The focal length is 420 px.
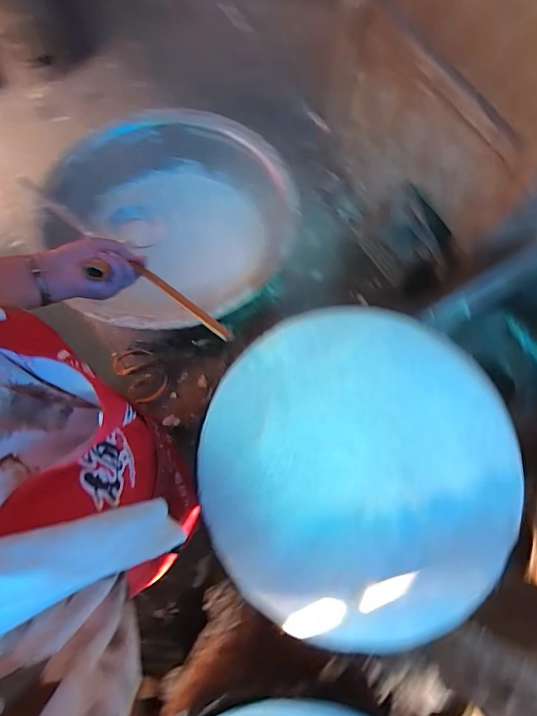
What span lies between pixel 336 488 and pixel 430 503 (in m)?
0.10

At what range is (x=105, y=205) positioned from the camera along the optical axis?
98.5cm

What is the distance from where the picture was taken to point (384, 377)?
49.8 cm

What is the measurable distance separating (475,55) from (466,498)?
40.15 inches

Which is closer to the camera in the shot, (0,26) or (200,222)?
(200,222)

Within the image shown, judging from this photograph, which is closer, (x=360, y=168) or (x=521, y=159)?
(x=521, y=159)

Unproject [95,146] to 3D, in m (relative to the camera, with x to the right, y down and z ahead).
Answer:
(-0.388, -0.474, 0.944)

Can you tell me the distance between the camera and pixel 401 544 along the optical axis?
18.25 inches

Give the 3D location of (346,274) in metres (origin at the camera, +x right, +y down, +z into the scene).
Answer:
(0.276, -0.295, 1.482)

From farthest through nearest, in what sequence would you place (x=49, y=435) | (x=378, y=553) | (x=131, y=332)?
(x=131, y=332), (x=378, y=553), (x=49, y=435)

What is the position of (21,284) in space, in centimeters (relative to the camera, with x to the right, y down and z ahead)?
(-28.2, -8.4, 48.2)

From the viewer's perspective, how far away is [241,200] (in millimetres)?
1026

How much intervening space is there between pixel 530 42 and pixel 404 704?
1374mm

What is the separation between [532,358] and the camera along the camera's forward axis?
0.92m

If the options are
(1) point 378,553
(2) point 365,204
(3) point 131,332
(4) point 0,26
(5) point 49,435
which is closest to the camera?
(5) point 49,435

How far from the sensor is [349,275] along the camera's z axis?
1479mm

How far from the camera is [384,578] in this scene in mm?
458

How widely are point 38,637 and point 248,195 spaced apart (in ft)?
3.14

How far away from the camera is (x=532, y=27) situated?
0.86 metres

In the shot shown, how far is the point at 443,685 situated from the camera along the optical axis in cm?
86.2

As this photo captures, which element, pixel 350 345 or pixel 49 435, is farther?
pixel 350 345

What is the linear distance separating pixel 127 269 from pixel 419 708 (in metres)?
0.99

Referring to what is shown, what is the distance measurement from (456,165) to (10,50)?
1.84 meters
